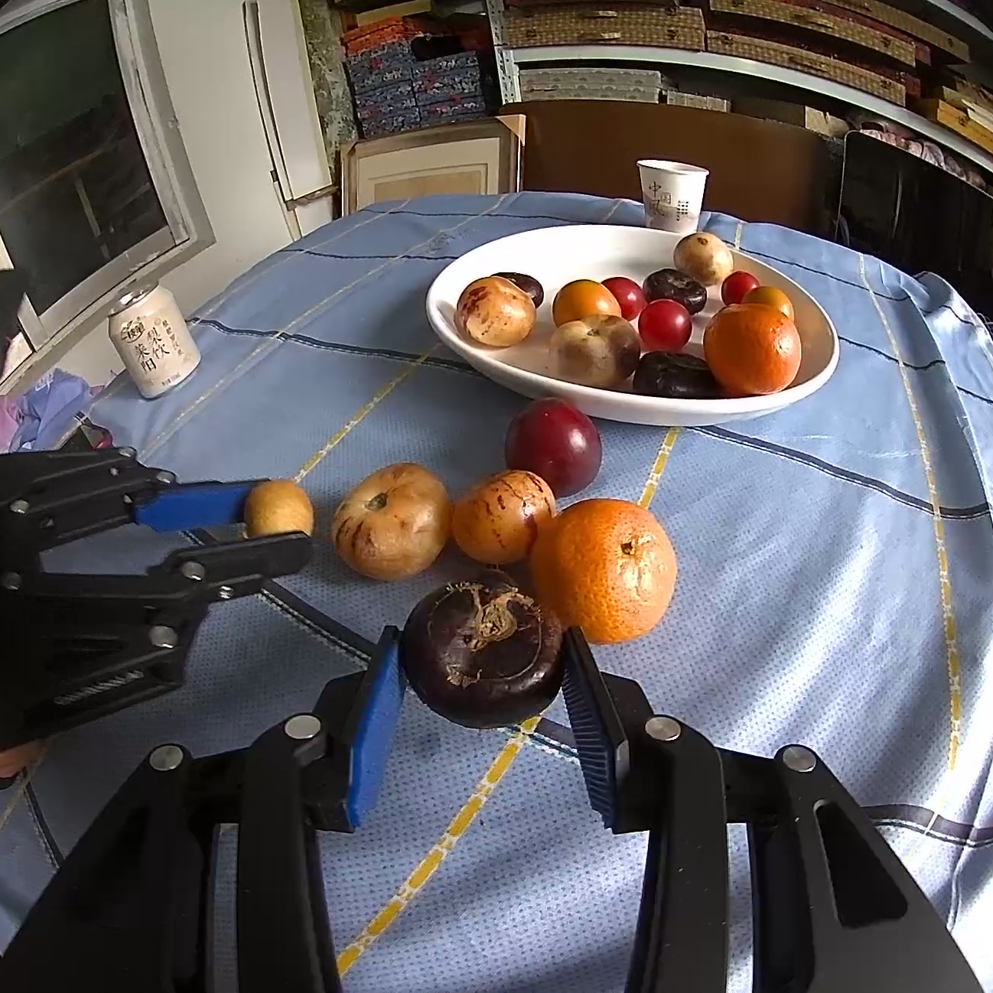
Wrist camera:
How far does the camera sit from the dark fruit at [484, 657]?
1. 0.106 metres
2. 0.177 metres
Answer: 1
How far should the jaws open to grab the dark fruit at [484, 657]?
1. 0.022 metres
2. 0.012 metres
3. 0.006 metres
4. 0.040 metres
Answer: 4
